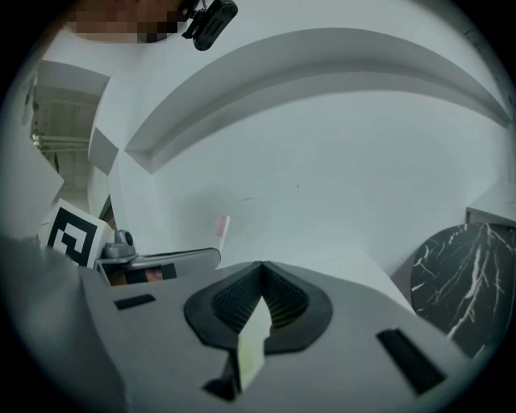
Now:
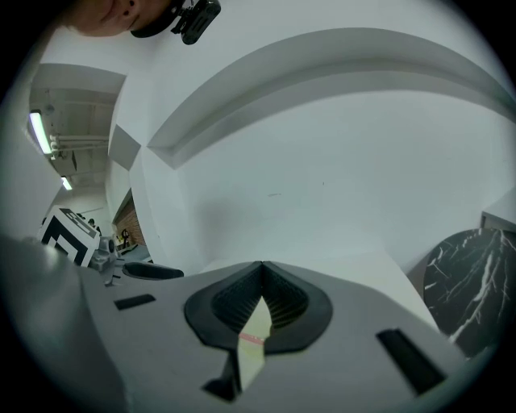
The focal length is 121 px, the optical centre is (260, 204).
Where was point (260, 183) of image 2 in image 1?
[234, 186]
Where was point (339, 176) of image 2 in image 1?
[314, 177]
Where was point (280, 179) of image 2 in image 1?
[254, 182]
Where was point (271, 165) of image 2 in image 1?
[245, 168]
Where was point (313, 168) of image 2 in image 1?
[287, 170]
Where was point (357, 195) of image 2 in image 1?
[334, 197]
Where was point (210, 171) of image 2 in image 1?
[186, 174]
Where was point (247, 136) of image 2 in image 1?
[222, 139]
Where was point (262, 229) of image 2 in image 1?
[238, 234]
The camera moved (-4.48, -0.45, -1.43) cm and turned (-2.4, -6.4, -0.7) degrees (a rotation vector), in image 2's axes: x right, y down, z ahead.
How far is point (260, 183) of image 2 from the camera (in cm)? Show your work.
Match in image 1: (234, 186)
Lens distortion: small
Corrected for the turn = (234, 186) rotated by (2.4, 6.4, 0.7) degrees = (248, 181)
Shift in x = 248 − 260 = -12 px
Pixels from centre = 248 − 260 = -12 px
Depth = (focal length × move right − pixels from centre × move ahead) / shift = (121 × (-4.48) − (-12) × (-1.43)) / (-12) = (-542.08 − 17.16) / (-12) = -559.24 / (-12) = 46.6 cm
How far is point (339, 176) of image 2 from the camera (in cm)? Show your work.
Match in image 1: (314, 177)
Lens distortion: too large to triangulate
Depth by eye ≈ 34.8 cm
